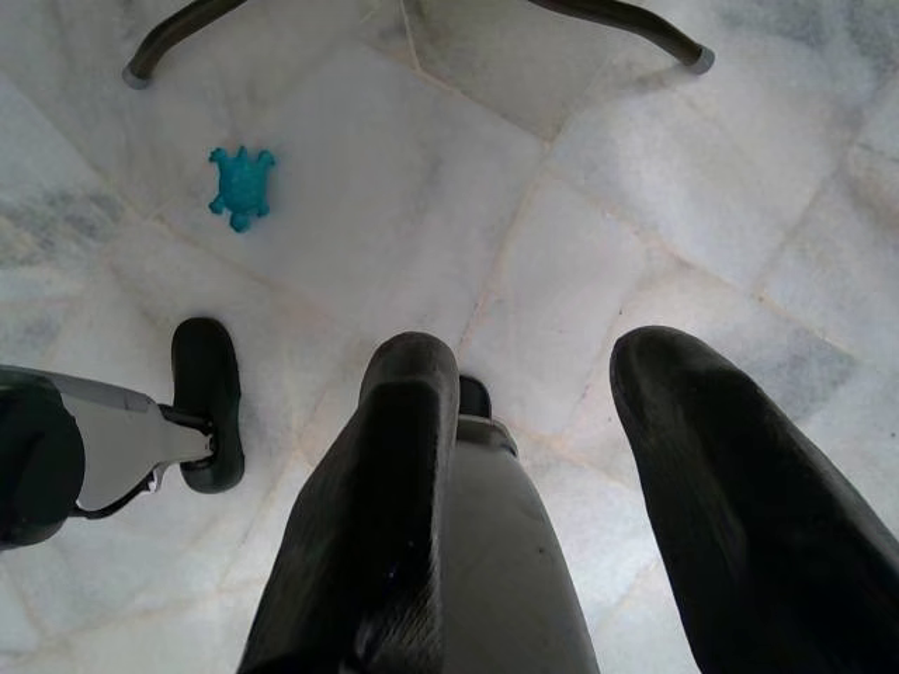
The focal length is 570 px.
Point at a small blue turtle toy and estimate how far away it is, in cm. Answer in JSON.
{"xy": [242, 187], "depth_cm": 61.2}
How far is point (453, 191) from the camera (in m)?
0.619
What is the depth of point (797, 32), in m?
0.614
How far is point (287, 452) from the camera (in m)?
0.638
